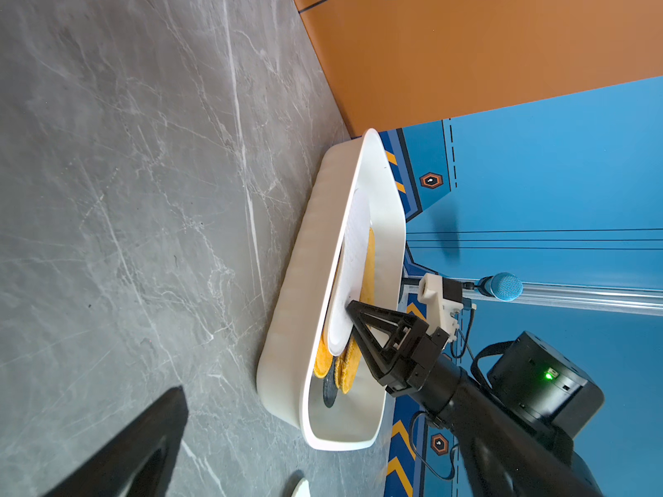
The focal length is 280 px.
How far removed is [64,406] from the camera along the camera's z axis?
14.6 cm

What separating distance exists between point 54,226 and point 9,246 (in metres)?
0.019

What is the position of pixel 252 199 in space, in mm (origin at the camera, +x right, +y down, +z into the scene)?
(-78, -46, 272)

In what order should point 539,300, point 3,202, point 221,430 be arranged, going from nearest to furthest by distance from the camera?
point 3,202
point 221,430
point 539,300

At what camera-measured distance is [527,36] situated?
13.04 inches

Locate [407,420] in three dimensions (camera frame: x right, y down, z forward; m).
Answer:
(0.210, 0.447, 0.786)

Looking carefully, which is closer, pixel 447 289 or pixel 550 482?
pixel 550 482

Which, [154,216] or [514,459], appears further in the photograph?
[154,216]

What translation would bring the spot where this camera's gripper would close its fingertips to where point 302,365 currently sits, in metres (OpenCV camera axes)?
(-0.022, 0.043, 0.139)

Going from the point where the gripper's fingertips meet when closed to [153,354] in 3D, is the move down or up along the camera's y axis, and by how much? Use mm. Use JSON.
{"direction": "down", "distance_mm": 19}

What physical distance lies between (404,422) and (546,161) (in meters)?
0.683

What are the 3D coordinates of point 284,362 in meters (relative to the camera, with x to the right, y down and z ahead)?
(-0.042, 0.096, 0.249)

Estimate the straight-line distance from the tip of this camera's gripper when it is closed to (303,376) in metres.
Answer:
0.146

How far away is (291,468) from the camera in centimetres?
33.3

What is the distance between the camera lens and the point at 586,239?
603mm

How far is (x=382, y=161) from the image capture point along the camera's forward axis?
41.2 cm

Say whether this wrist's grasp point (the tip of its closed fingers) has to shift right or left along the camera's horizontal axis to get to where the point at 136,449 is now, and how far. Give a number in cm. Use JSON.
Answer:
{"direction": "left", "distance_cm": 4.4}

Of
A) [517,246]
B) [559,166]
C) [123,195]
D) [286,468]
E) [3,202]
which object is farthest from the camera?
[517,246]

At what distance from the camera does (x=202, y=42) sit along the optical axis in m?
0.219

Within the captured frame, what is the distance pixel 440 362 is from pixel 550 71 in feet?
1.188

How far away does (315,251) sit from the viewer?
11.54 inches

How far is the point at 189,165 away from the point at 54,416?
163 mm

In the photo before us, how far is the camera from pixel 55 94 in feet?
0.463

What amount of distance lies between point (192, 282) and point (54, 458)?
0.372 feet

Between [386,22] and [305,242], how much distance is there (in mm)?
281

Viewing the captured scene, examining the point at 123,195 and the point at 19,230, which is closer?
the point at 19,230

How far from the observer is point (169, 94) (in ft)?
0.641
